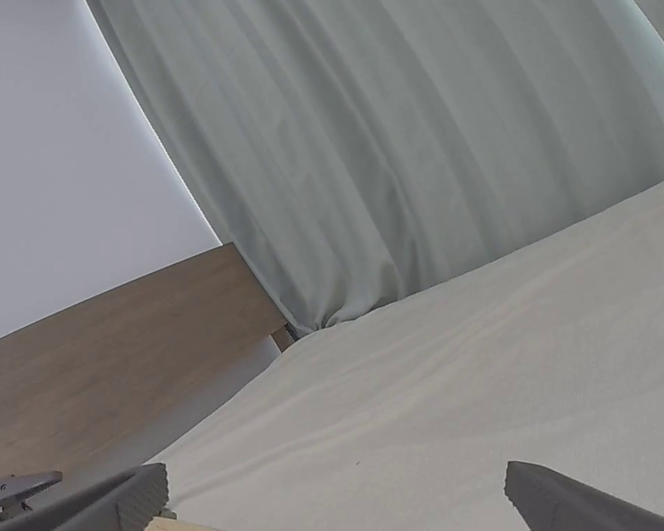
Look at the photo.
**Looking at this photo, what's the depth of point <13, 310>? Roughly is fine.**
Approximately 846 mm.

**In this picture, how far from the camera is point <1, 257>? Roughly is fine.**
870 mm from the camera.

**What is the distance between the camera and point <116, 184>? Roughly is fine.**
That's 1245 mm.

**Is point <229, 161> nearer the camera than point <449, 367> is?**
No

**Point <243, 56> — depth? Roughly is fine.**
The depth is 1135 mm.

**What's the camera depth reading for point <216, 394>? Roughly is fine.**
1105 mm or so.

